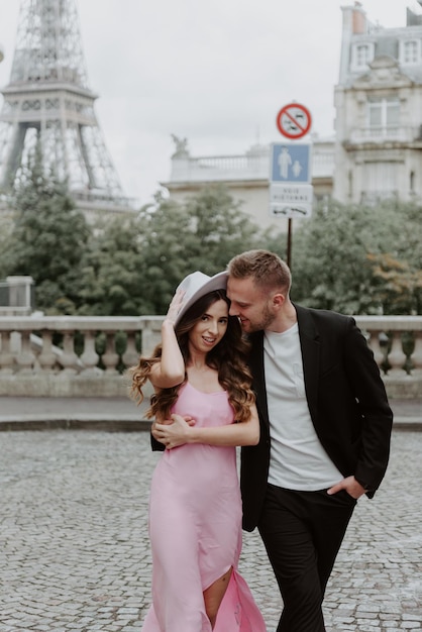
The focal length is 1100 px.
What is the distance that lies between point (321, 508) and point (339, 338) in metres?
0.58

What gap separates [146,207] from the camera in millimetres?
33188

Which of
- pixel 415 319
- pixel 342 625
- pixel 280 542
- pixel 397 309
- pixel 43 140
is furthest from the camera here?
pixel 43 140

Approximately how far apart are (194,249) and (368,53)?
1242 inches

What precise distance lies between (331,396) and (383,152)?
5437 cm

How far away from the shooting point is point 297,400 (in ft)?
12.1

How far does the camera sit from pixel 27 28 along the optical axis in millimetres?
74125

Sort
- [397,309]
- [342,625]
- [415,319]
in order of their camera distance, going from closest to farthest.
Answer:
[342,625]
[415,319]
[397,309]

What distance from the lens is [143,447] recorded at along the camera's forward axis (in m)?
10.1

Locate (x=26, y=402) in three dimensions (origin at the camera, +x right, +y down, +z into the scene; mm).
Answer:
(-2150, 1007, 12797)

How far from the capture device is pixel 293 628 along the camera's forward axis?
3.60 m

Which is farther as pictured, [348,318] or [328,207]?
[328,207]

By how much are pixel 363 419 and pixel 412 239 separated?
2551 cm

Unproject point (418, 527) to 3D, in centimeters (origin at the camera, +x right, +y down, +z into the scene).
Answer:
(126, 128, 666)

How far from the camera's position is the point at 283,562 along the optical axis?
11.9 feet

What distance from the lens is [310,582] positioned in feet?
11.8

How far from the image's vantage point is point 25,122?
2822 inches

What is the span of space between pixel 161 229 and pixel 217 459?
28321 mm

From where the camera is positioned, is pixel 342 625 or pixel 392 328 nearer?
pixel 342 625

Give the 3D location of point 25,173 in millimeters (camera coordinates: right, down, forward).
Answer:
(-6234, -4807, 36906)

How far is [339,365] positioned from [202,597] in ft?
2.94

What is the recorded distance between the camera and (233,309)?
364 cm

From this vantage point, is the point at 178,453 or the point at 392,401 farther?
the point at 392,401
